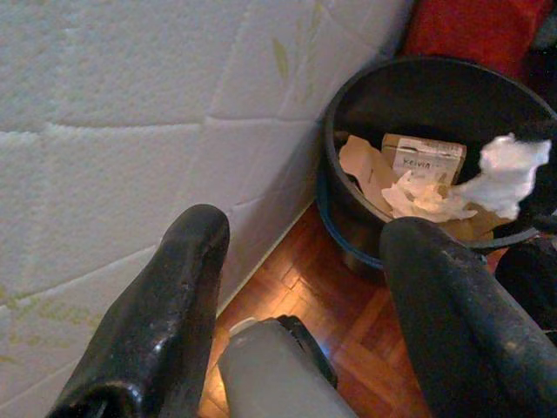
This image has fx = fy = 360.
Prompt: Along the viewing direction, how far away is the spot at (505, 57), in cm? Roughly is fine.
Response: That's 49 cm.

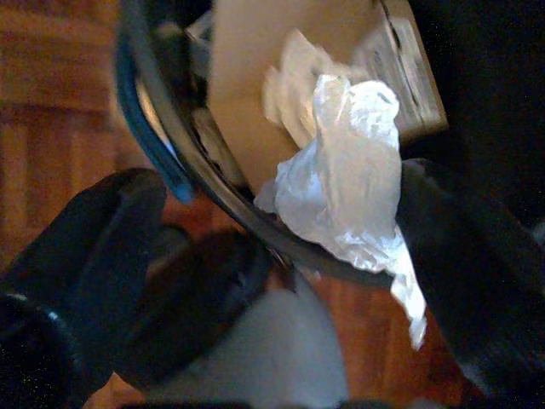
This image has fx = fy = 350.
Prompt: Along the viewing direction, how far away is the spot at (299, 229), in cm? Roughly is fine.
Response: That's 11 cm.

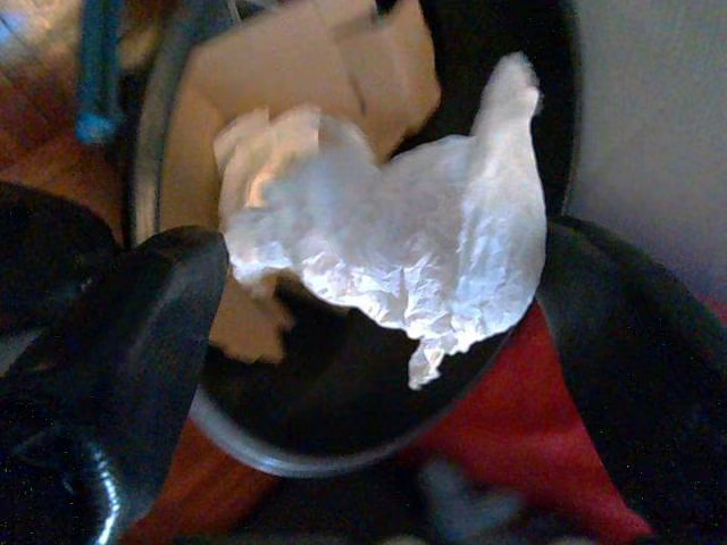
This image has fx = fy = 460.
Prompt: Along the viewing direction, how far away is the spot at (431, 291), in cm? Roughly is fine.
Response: That's 10 cm.

